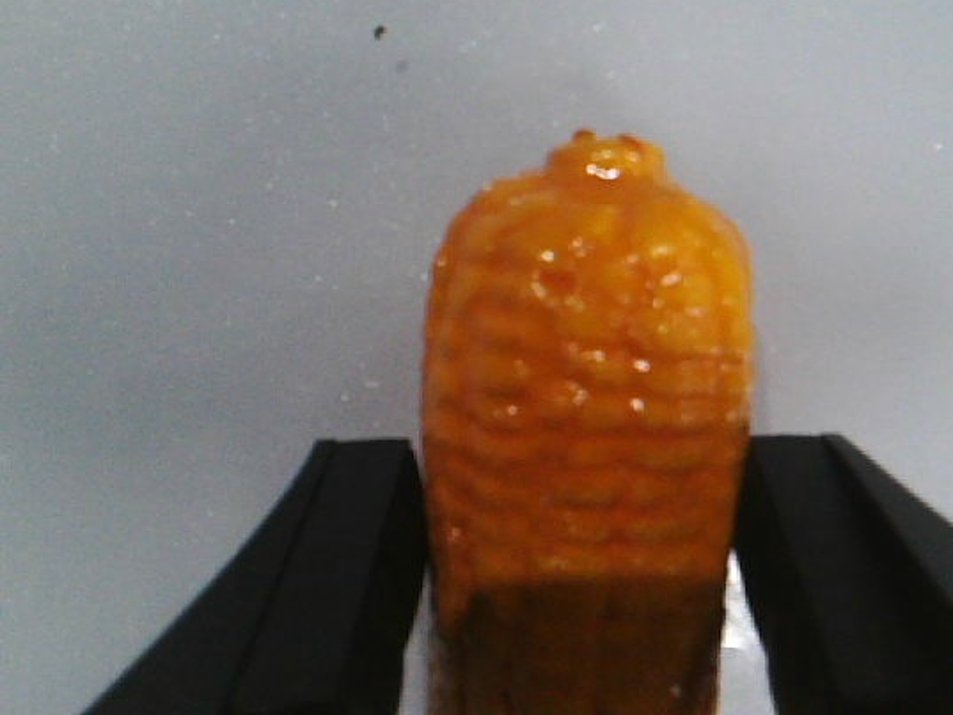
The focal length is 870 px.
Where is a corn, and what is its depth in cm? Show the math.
Pixel: (590, 364)
Endpoints: (423, 423), (748, 423)
Size in pixels = 748 − 423 = 325 px
True size ≈ 3.8 cm
Depth = focal length × true size / size in pixels = 870 × 3.8 / 325 = 10.2 cm
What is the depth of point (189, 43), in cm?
13.4
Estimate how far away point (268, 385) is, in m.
0.14
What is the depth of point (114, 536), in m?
0.14
